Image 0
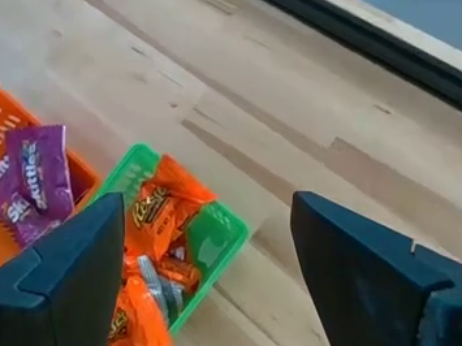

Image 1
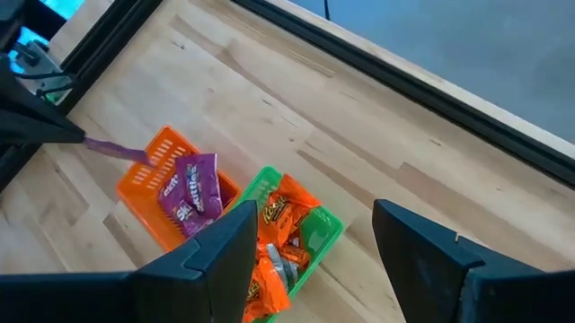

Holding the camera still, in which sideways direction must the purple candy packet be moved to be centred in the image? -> right
